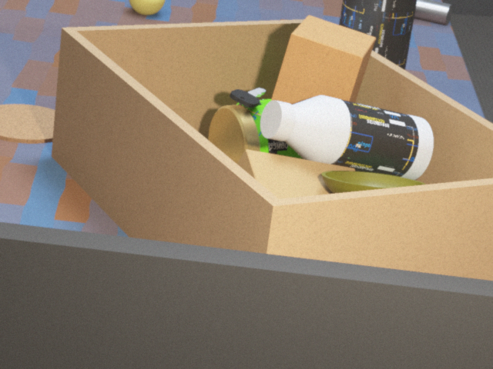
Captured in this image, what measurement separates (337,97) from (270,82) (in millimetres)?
179

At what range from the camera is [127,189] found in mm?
1223

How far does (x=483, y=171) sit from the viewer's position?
122.4cm

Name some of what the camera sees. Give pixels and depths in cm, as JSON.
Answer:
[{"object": "box", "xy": [323, 62], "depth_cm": 125.5}]

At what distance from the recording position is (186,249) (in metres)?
0.826

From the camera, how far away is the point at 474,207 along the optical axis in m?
1.103

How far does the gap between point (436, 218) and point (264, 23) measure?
378 millimetres

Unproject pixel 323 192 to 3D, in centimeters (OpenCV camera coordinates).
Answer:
(5.9, 0.6, 117.9)

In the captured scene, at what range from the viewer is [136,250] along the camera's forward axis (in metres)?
0.818

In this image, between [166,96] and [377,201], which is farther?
[166,96]

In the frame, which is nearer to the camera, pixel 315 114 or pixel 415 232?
pixel 415 232

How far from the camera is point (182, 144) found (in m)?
1.128

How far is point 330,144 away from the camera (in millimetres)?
1190

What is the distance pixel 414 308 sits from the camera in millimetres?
822

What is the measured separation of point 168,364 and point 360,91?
0.583 metres

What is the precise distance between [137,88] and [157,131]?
5.2 cm

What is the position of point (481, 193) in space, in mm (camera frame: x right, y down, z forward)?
(168, 6, 1100)

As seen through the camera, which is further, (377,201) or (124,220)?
(124,220)
